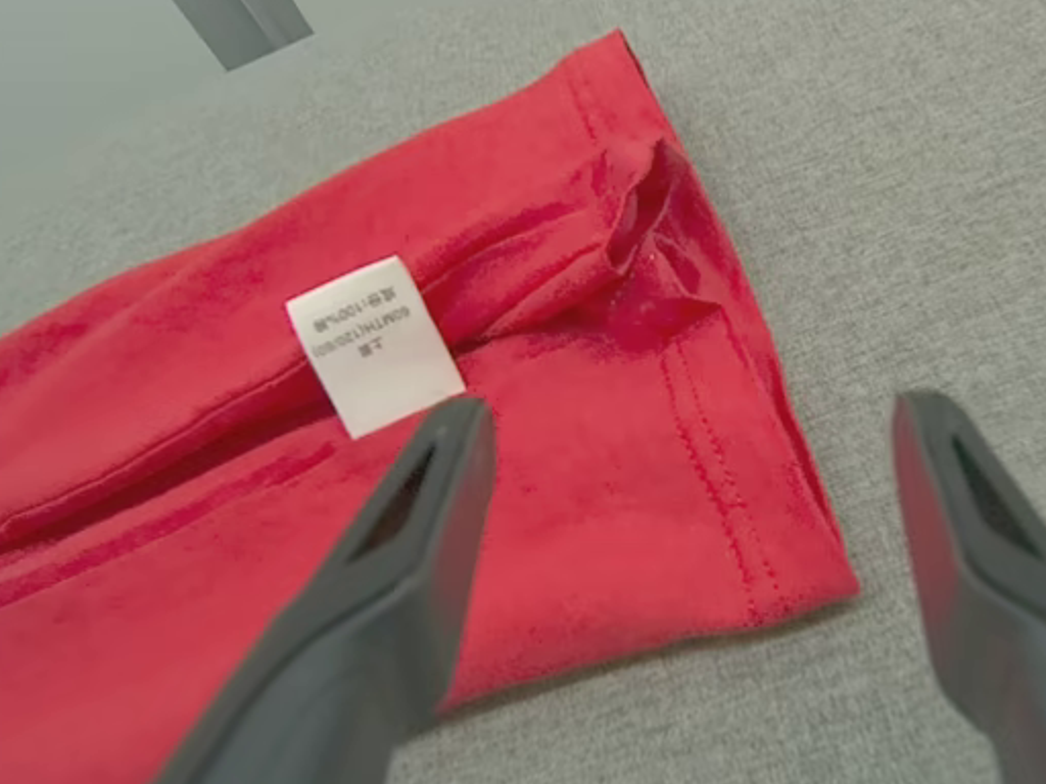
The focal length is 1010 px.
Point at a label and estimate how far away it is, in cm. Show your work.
Pixel: (378, 356)
Endpoints: (315, 372), (431, 321)
Size in the image = √((431 − 315)² + (372 − 321)²) = 127 px
True size ≈ 2.6 cm
Distance = focal length × true size / size in the image = 1010 × 2.6 / 127 = 20.7 cm
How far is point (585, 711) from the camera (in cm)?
17.5
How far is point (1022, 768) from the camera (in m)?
0.07
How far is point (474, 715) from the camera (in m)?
0.18
